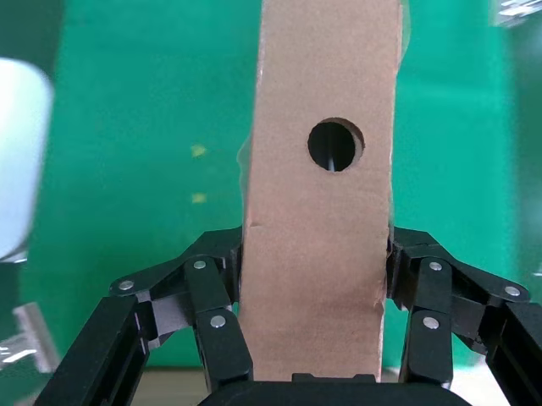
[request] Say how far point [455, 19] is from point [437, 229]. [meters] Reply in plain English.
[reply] Going straight from point [455, 19] to point [437, 229] covers 0.298 m.
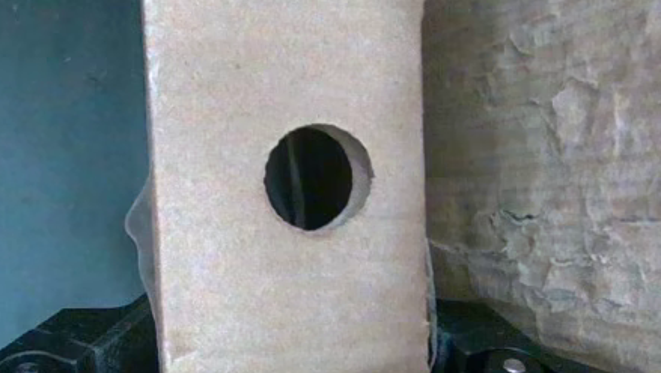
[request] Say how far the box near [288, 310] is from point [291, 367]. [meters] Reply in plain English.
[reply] Going straight from the box near [288, 310] to point [291, 367] covers 0.011 m.
